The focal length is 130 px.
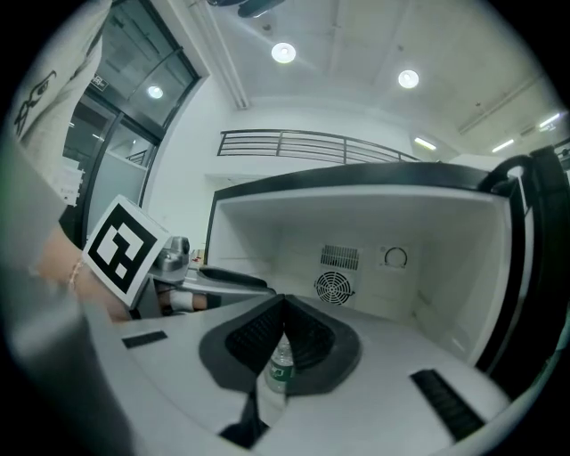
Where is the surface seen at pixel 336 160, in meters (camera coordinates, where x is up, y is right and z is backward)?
(1.590, 1.122, -2.788)

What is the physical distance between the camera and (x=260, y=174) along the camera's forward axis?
2674mm

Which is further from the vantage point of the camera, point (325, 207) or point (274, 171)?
point (274, 171)

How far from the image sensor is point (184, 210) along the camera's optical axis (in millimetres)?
2441

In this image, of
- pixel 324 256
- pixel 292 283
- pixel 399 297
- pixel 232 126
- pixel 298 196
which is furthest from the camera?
pixel 232 126

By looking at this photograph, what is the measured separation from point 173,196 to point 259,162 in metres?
1.890

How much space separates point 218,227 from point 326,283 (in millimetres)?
267

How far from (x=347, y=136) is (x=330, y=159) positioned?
86.2 centimetres

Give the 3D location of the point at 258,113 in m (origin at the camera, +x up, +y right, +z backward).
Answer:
(3.317, -0.818, -3.075)

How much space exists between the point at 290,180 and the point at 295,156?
3189 millimetres

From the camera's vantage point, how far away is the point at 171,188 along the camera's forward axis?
78.16 inches

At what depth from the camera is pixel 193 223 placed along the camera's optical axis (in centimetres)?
277.3

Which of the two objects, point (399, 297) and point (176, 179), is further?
point (176, 179)

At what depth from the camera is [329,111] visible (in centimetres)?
294.1

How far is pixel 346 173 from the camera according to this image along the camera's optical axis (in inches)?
4.21

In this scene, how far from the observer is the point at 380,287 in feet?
0.773

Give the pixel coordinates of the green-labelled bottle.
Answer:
[280,375]

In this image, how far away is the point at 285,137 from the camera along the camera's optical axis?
2.880 m
